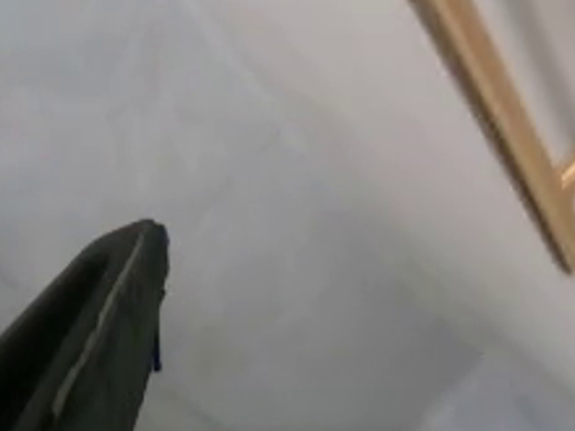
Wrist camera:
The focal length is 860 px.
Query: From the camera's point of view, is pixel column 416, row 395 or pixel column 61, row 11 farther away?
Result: Pixel column 416, row 395
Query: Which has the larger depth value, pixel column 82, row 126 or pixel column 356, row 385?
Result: Pixel column 356, row 385
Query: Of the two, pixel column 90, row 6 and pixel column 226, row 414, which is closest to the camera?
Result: Pixel column 90, row 6
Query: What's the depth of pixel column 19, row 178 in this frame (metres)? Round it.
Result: 0.57m
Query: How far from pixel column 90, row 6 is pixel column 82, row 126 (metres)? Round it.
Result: 0.07m
